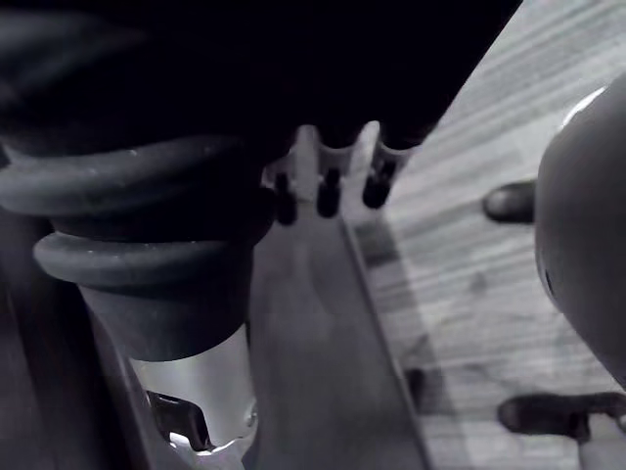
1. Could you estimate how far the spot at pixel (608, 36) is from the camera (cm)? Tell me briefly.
The spot at pixel (608, 36) lies at roughly 45.3 cm from the camera.
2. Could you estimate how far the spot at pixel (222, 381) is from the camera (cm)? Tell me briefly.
The spot at pixel (222, 381) lies at roughly 8.5 cm from the camera.
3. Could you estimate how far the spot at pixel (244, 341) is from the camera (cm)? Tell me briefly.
The spot at pixel (244, 341) lies at roughly 8.7 cm from the camera.
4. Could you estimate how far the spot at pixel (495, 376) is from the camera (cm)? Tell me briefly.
The spot at pixel (495, 376) lies at roughly 56.2 cm from the camera.
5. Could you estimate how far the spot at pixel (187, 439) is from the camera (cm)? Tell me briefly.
The spot at pixel (187, 439) lies at roughly 8.5 cm from the camera.
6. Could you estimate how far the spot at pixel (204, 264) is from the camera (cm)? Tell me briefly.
The spot at pixel (204, 264) lies at roughly 6.3 cm from the camera.
